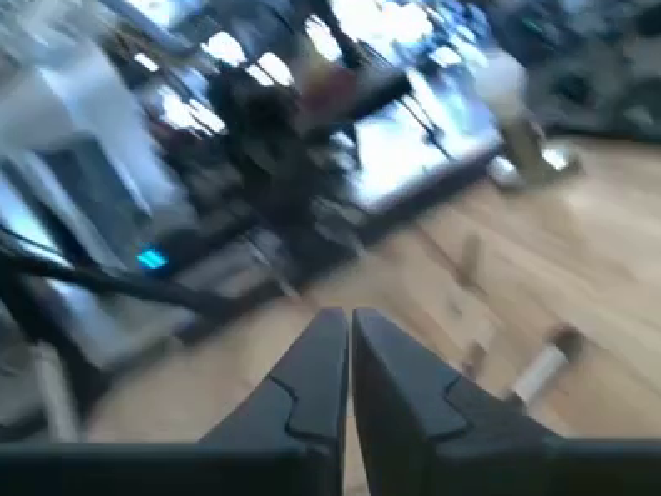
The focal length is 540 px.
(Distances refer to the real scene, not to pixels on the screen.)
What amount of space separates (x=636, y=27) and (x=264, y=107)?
415.6 cm

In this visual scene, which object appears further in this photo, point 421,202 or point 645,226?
point 421,202

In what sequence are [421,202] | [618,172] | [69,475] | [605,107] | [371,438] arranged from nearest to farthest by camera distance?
[69,475] < [371,438] < [618,172] < [605,107] < [421,202]

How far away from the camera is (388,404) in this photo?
0.077m

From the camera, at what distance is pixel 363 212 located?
2.547 feet

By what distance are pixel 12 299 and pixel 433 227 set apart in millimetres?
540

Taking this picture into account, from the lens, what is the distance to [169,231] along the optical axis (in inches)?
41.67

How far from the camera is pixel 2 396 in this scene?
3.724 metres

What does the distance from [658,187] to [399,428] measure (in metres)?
0.526

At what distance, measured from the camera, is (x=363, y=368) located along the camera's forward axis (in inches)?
3.48

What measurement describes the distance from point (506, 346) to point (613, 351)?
75mm

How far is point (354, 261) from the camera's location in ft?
2.347

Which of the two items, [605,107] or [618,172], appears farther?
[605,107]

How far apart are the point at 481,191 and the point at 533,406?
39.8 centimetres

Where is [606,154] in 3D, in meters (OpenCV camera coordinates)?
(0.306, -0.104, 0.617)

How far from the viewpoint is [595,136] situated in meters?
0.665

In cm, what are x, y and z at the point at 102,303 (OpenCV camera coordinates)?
(-31.4, 7.6, 72.8)

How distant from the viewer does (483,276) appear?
0.524 meters

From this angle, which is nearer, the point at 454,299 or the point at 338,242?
the point at 454,299

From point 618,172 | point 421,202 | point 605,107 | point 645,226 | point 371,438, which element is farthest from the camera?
point 421,202

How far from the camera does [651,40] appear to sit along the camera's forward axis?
371.0 cm

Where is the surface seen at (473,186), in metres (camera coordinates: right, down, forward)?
(0.190, -0.083, 0.736)

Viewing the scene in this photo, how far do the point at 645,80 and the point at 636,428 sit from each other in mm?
481
